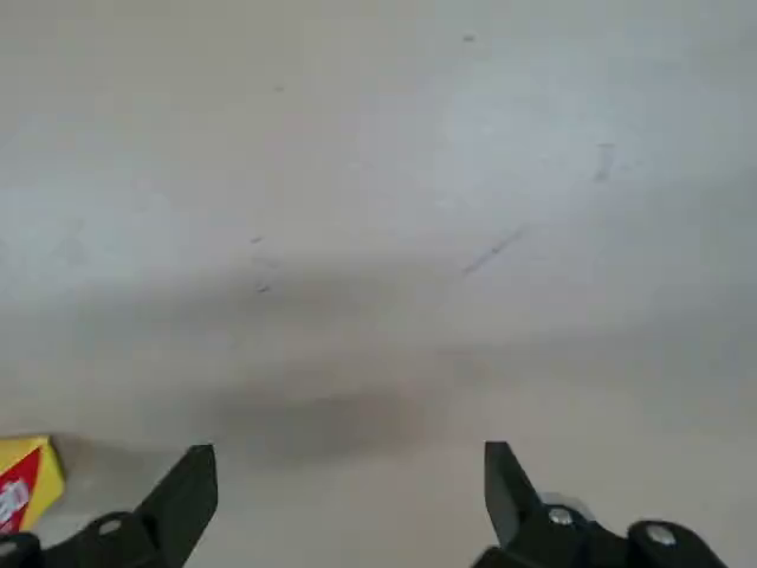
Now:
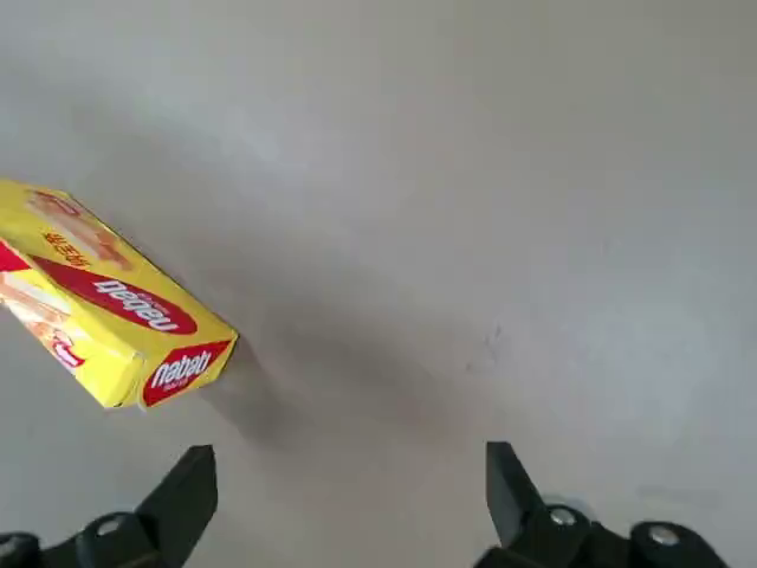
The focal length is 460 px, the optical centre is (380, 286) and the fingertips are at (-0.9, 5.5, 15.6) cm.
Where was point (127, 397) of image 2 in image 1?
out of view
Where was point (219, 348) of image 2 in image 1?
[30, 465]
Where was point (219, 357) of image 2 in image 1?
[41, 472]
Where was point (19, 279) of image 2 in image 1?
out of view
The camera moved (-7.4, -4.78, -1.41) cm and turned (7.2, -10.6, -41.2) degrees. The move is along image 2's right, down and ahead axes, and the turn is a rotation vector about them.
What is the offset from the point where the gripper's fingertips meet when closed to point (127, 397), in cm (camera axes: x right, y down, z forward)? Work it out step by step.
In image 1: out of view, so can't triangulate
Depth by eye ~ 24.3 cm
Right of the camera = (x - centre x) * depth / focal length = (127 - 380) * 24.3 / 460 = -13.4 cm
Down from the camera = (y - centre y) * depth / focal length = (397 - 286) * 24.3 / 460 = 5.9 cm
Offset = (right, down, depth) - fingertips = (-13.4, 5.9, 24.3) - (-0.9, 5.5, 15.6) = (-12.5, 0.4, 8.7) cm
If I closed now, would that point be between the fingertips? no
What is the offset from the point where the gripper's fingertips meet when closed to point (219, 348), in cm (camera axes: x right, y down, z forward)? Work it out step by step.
In image 1: (30, 465)
Lens distortion: small
Without the rotation = (30, 465) rotated by (-7.2, 10.6, 41.2) degrees = (94, 278)
Shift in x = 94 - 219 = -125 px
Pixels from centre = 94 - 380 = -286 px
Depth = (focal length * move right - pixels from centre * move ahead) / shift = (460 * (-7.4) - (-286) * (-1.41)) / (-125) = (-3404 - 403.26) / (-125) = -3807.26 / (-125) = 30.5 cm
Right of the camera = (x - centre x) * depth / focal length = (219 - 380) * 30.5 / 460 = -10.7 cm
Down from the camera = (y - centre y) * depth / focal length = (348 - 286) * 30.5 / 460 = 4.1 cm
Offset = (right, down, depth) - fingertips = (-10.7, 4.1, 30.5) - (-0.9, 5.5, 15.6) = (-9.8, -1.4, 14.9) cm
If I closed now, would that point be between the fingertips? no
